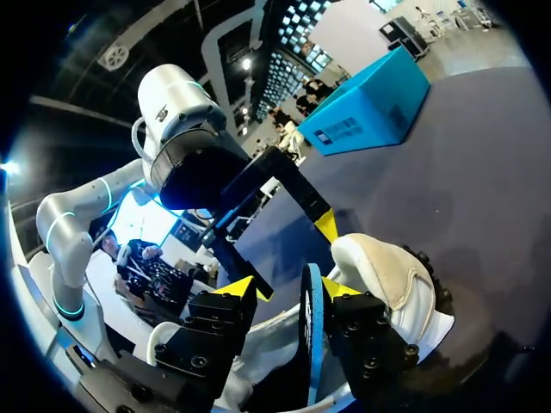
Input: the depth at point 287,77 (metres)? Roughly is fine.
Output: About 5.76 metres.
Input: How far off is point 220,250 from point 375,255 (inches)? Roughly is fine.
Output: approx 6 inches
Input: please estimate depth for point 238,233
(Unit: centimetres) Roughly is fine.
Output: It's 332 centimetres away.
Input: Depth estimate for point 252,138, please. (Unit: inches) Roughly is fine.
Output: Roughly 257 inches.
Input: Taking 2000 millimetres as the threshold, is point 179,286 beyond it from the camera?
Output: no
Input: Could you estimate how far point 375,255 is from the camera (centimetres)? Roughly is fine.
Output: 8 centimetres or so.
